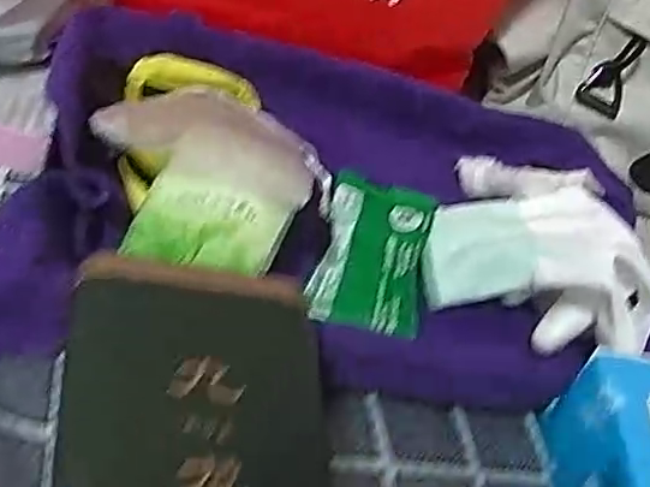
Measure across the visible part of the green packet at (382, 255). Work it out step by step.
Real size: about 4.6 cm
Opposite edges: (329, 245), (421, 264)
Size in pixels = sqrt((421 - 329)^2 + (264 - 245)^2) = 94 px
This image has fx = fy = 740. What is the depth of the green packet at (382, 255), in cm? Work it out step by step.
Depth = focal length * real size / size in pixels = 740 * 4.6 / 94 = 36.2 cm
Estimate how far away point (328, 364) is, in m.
0.283
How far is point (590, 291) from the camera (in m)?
0.302
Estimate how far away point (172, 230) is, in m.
0.283
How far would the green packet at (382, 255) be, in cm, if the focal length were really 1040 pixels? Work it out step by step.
Depth = focal length * real size / size in pixels = 1040 * 4.6 / 94 = 50.9 cm
